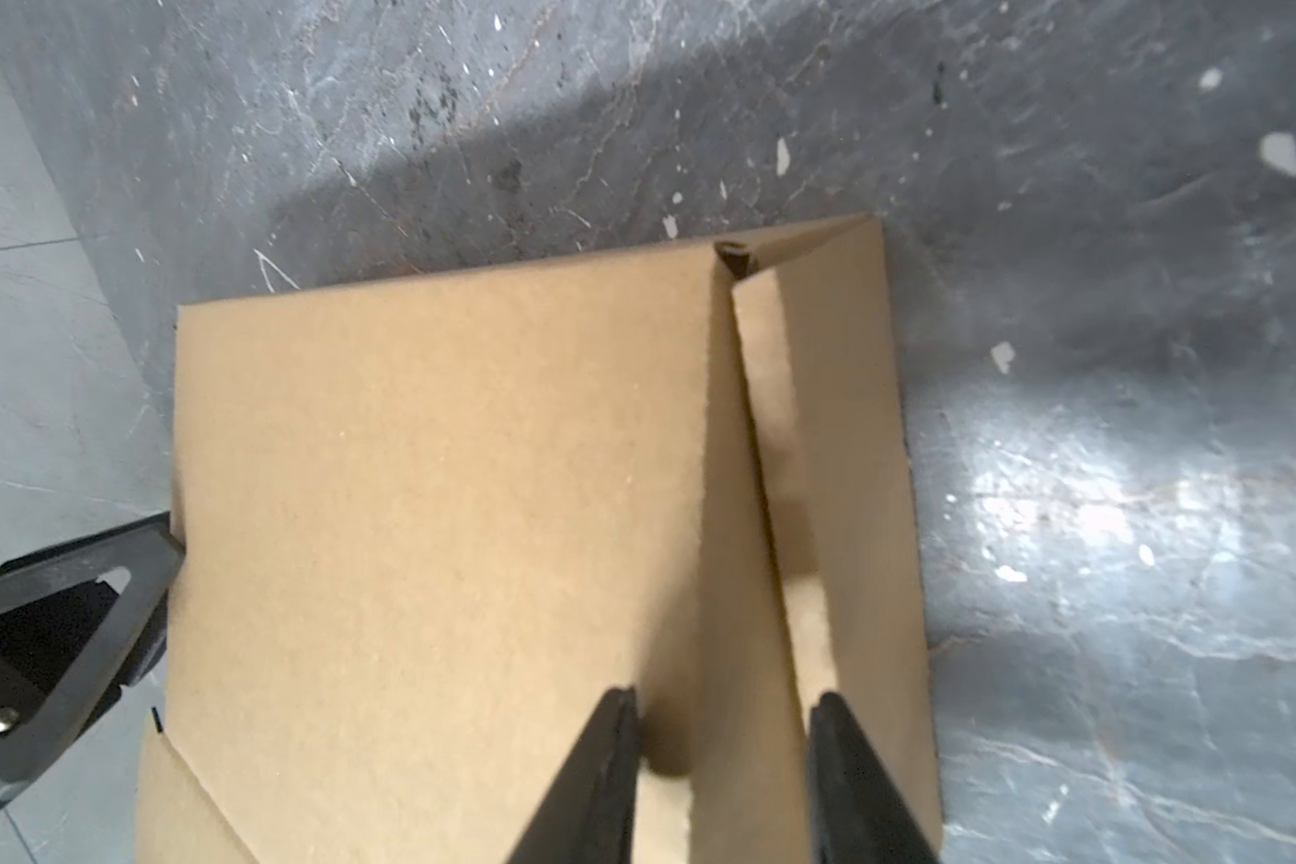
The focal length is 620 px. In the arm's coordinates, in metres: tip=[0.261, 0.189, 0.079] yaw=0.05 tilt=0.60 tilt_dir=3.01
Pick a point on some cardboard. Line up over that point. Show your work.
Cardboard: at (469, 504)
Where the gripper would land: (732, 719)
Offset right in the image ≈ -0.067 m
Offset up in the image ≈ 0.011 m
Image right, in the arm's axes = (cos(yaw), sin(yaw)) = (cos(0.05), sin(0.05)) = (0.999, 0.050)
Image up, in the arm's axes = (-sin(yaw), cos(yaw)) = (-0.050, 0.999)
Move = offset right × image right + offset up × image up = -0.067 × (0.999, 0.050) + 0.011 × (-0.050, 0.999) = (-0.067, 0.008) m
Goal = tip + move = (0.261, 0.189) + (-0.067, 0.008) = (0.194, 0.197) m
Distance to move = √((-0.067)² + 0.008²) = 0.067 m
Already lined up (within 0.02 m)? 0.067 ≥ 0.02, so no
